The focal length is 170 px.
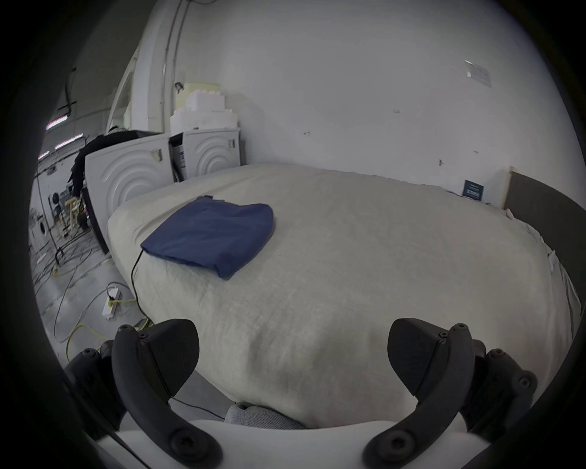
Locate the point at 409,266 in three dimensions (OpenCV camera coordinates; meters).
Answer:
(0.190, 0.051, 0.241)

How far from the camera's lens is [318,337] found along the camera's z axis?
15.5cm

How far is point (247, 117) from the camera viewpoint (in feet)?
4.319

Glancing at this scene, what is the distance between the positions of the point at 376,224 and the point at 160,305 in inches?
17.13

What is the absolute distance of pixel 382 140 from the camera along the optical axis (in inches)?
37.15

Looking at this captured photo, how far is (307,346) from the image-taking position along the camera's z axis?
0.484ft

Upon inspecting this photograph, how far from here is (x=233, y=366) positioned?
129 mm

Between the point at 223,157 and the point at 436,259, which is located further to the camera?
the point at 223,157

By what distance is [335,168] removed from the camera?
1.190 m

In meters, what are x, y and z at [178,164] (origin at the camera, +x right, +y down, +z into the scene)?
(-0.807, -0.497, 0.970)

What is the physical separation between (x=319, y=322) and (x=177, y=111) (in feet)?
4.642

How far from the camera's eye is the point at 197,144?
38.70 inches

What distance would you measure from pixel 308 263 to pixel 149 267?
0.915ft

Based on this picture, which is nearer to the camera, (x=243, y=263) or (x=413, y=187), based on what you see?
(x=243, y=263)

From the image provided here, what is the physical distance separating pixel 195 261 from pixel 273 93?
150.0cm

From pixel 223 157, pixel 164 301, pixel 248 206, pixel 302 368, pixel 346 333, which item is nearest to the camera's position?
pixel 302 368

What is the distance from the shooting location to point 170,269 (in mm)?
234

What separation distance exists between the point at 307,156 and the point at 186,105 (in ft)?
3.462

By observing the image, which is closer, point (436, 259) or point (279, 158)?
point (436, 259)

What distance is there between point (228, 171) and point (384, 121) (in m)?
1.067

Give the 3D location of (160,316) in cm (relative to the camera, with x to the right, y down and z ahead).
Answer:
(-17.9, 11.0, 17.2)

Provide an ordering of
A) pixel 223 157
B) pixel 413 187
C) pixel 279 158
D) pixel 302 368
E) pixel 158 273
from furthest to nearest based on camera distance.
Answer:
pixel 279 158 > pixel 223 157 > pixel 413 187 > pixel 158 273 > pixel 302 368

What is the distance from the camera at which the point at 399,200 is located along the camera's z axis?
519 millimetres
